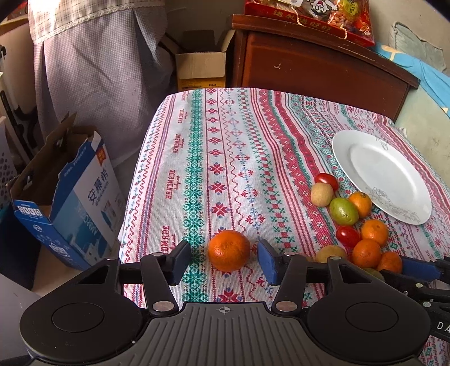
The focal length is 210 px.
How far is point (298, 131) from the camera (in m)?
0.308
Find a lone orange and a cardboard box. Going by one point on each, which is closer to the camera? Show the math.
Lone orange: pixel (229, 250), depth ≈ 14.5 cm
Cardboard box: pixel (201, 69), depth ≈ 45.4 cm
Comparison: 14.5 < 45.4
Answer: lone orange
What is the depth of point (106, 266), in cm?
8.5
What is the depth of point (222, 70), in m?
0.458
